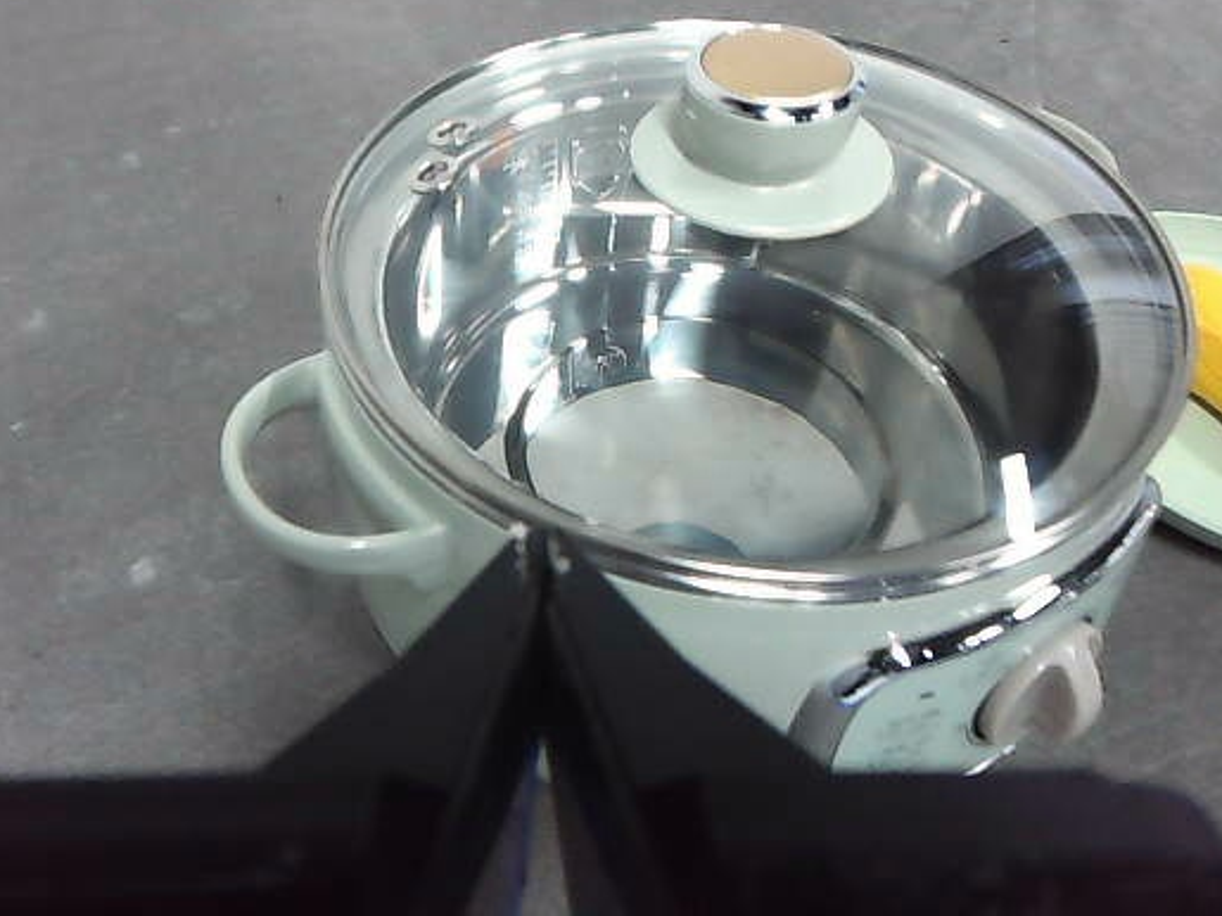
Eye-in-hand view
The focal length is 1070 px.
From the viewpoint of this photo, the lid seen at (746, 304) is 42 cm away.
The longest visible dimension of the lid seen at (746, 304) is 23 cm.
